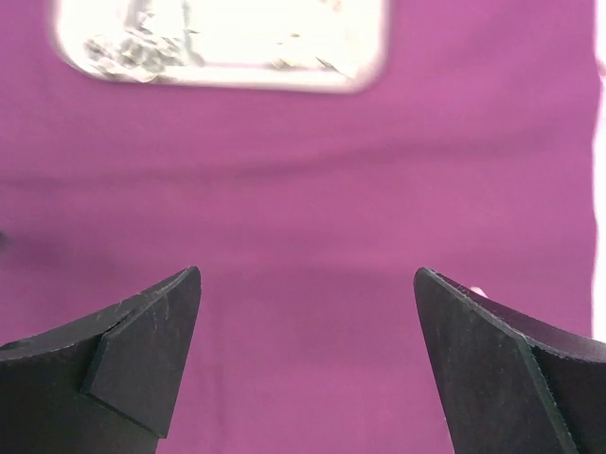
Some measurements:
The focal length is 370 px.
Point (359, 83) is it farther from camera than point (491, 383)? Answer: yes
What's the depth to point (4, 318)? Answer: Around 11.8 in.
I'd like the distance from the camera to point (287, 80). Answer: The camera is 11.0 in from point (287, 80).
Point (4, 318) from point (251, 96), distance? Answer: 10.5 in
